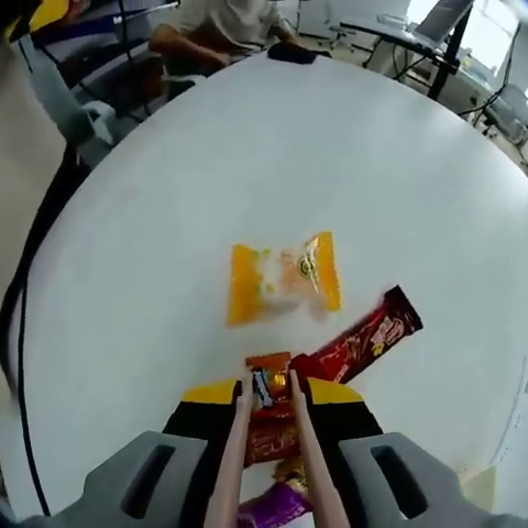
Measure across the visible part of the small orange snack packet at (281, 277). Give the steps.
True span ≈ 6.8 cm
Endpoints: (230, 285), (336, 270)
Span in the image = √((336 - 230)² + (285 - 270)²) = 107 px
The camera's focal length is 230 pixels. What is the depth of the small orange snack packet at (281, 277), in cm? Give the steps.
Distance = focal length · true span / span in the image = 230 · 6.8 / 107 = 14.6 cm
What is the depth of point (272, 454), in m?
0.11
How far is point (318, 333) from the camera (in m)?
0.15
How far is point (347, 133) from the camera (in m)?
0.22
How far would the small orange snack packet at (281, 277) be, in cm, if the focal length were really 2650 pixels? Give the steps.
Distance = focal length · true span / span in the image = 2650 · 6.8 / 107 = 168.4 cm
